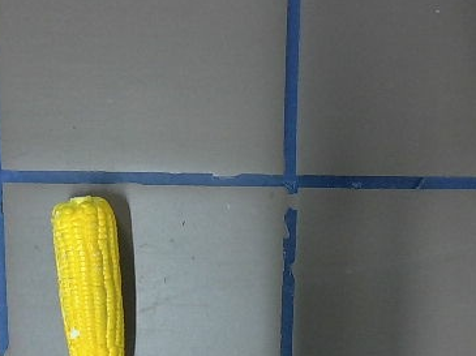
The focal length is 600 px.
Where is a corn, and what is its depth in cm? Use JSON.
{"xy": [84, 227], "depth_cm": 45.6}
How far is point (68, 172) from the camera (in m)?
0.491
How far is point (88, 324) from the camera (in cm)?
46.5
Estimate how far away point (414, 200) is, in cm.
48.7
